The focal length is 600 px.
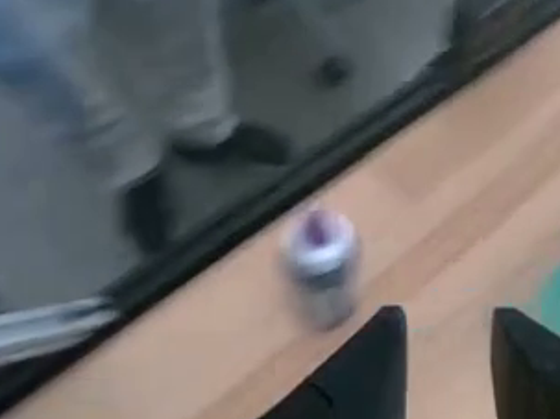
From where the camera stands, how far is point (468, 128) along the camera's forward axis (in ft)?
1.383

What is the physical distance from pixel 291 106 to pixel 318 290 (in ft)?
3.261

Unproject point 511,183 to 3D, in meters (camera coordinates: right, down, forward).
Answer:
(0.159, -0.018, 0.395)

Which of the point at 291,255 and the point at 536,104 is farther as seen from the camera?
the point at 536,104

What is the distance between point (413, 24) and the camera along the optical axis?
4.362ft

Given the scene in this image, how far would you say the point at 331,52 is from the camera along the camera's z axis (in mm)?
1312

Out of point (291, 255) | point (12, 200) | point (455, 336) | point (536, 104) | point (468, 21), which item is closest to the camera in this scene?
point (291, 255)

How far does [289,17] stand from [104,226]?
601 mm

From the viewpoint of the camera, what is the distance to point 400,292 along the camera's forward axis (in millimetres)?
366

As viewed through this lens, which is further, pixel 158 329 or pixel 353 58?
pixel 353 58

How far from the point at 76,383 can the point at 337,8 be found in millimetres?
1179

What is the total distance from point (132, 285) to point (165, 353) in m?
0.048

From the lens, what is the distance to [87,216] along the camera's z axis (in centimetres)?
119.9

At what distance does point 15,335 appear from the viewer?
32.8 centimetres

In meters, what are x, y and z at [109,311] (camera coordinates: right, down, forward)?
(-0.097, 0.060, 0.373)

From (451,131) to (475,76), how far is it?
5.3cm

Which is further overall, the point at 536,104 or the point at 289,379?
the point at 536,104

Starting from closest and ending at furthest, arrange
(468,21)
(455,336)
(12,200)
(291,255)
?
(291,255), (455,336), (468,21), (12,200)

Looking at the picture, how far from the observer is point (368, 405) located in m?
0.068

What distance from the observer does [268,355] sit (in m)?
0.356

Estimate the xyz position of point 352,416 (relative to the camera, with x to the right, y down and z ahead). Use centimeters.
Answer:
(0.8, 2.3, 6.6)

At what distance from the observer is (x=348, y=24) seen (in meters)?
1.348

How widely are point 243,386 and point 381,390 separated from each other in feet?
0.952
